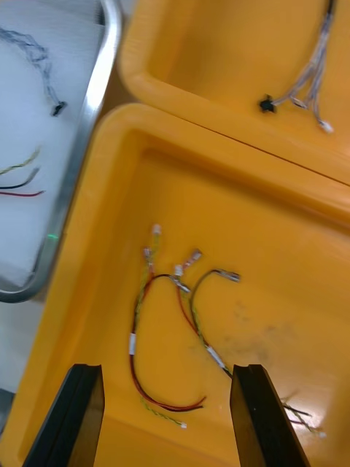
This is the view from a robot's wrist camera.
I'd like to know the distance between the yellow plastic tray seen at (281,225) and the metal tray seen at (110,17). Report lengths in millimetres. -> approx. 200 mm
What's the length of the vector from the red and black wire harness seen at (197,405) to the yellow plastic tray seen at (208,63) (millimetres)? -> approx. 306 mm
